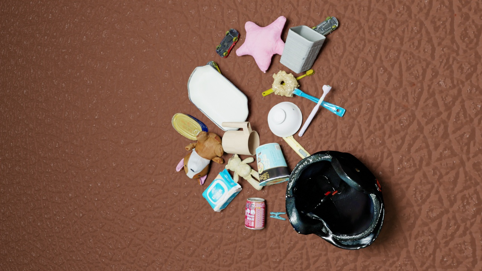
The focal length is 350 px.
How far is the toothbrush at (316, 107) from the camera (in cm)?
106.5
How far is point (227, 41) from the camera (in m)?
1.22
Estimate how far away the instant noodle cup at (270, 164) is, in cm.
111.6
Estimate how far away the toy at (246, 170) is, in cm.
118.1
